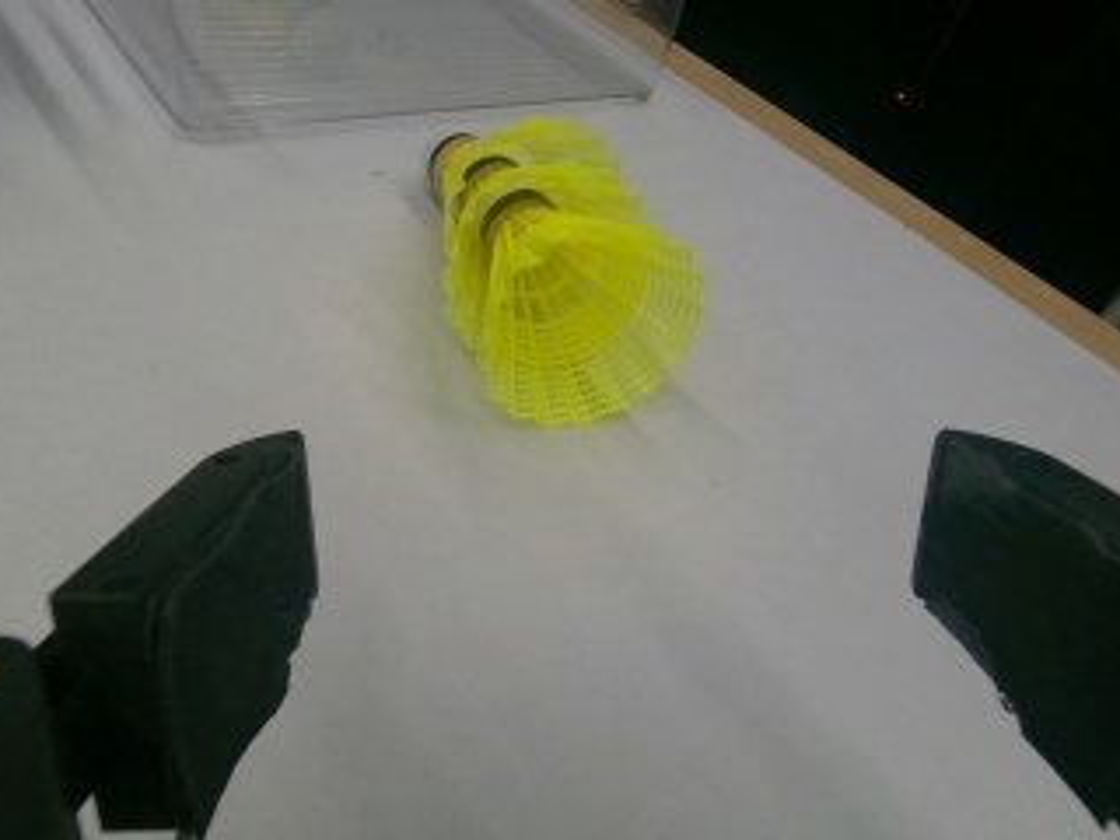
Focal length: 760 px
1. What would you say the width of the yellow plastic shuttlecock seen at column 572, row 281 is? In centimetres, please.
approx. 7.4 cm
